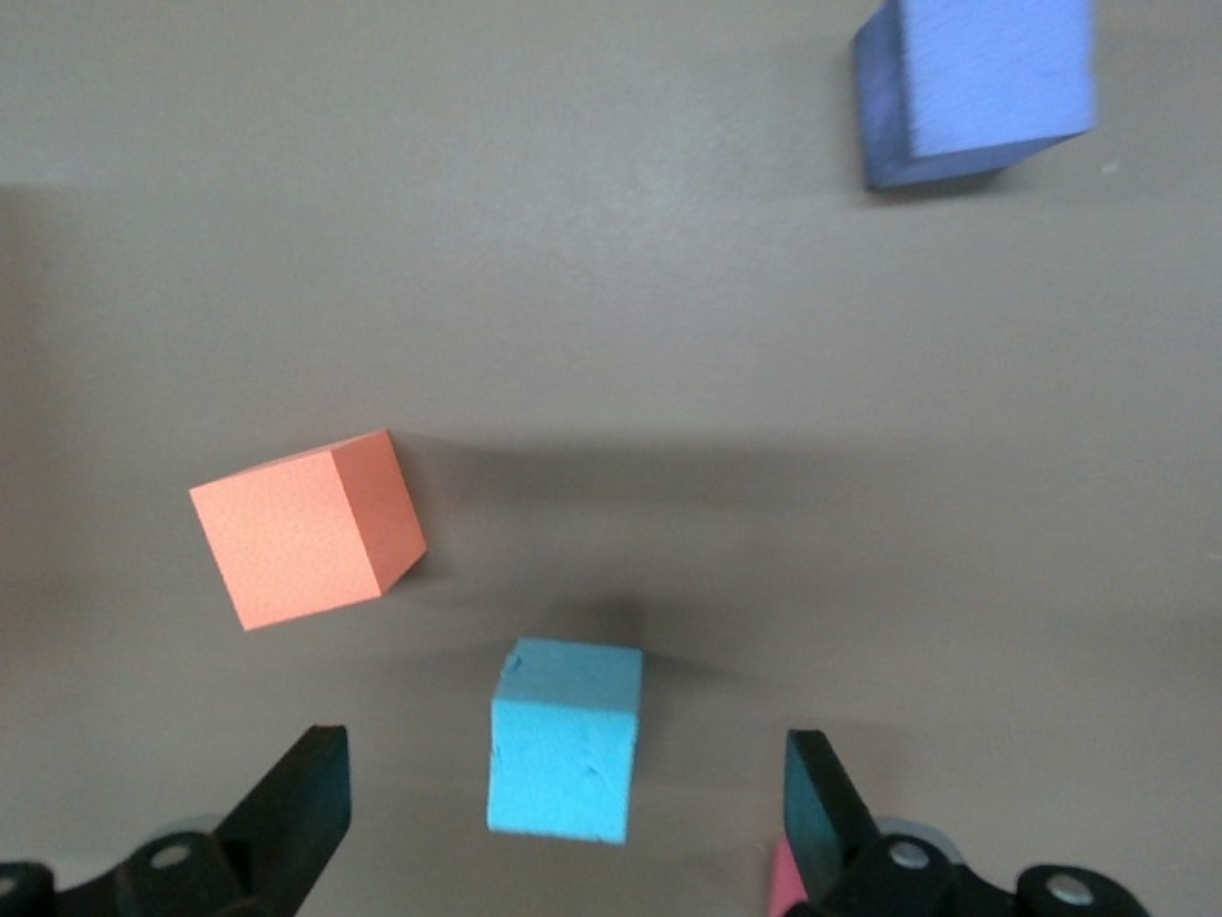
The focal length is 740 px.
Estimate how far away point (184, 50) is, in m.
0.307
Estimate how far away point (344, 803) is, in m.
0.150
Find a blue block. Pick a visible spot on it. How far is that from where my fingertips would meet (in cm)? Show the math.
Where the fingertips would meet: at (570, 746), depth ≈ 16.4 cm
Blue block: at (969, 85), depth ≈ 24.4 cm
Forward = object depth - fingertip depth = 24.4 - 16.4 = 8.0 cm
Right of the fingertips ≈ 12.7 cm
Down from the fingertips ≈ -18.9 cm
Straight-line distance = √(forward² + right² + down²) = √(8.0² + 12.7² + (-18.9)²) = 24.1 cm
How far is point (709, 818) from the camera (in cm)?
37.0
